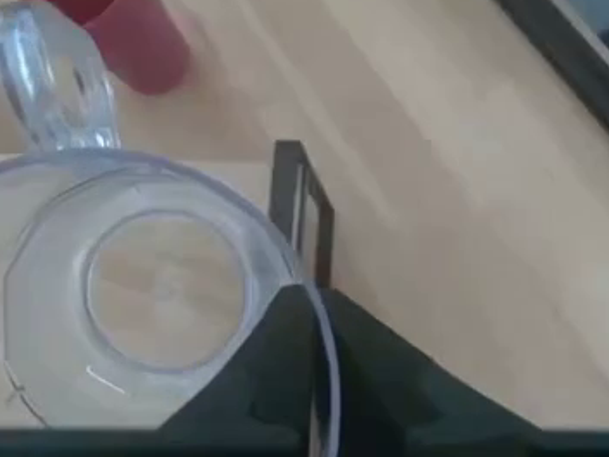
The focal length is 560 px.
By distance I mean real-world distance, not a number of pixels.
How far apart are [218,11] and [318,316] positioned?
422 millimetres

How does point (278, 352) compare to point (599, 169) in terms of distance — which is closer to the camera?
point (278, 352)

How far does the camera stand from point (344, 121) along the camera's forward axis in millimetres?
430

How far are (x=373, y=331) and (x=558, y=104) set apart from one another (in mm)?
380

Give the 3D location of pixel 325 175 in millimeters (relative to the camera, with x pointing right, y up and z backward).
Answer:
(15, 40, -427)

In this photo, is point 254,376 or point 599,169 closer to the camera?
point 254,376

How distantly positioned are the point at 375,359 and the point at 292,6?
423 mm

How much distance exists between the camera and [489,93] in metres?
0.417

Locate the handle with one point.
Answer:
(50, 75)

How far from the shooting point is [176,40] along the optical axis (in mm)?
418

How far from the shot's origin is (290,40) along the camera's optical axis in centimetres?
44.6

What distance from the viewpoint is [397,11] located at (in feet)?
1.429

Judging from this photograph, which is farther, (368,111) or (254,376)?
(368,111)

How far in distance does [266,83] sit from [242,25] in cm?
5.6

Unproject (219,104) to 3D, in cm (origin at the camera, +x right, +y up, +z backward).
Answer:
(-6.9, 10.0, -44.7)

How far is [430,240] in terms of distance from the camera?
0.410m

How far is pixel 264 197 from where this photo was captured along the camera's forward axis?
10.95 inches

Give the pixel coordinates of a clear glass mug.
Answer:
(95, 316)

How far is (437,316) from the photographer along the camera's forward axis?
40.3 centimetres
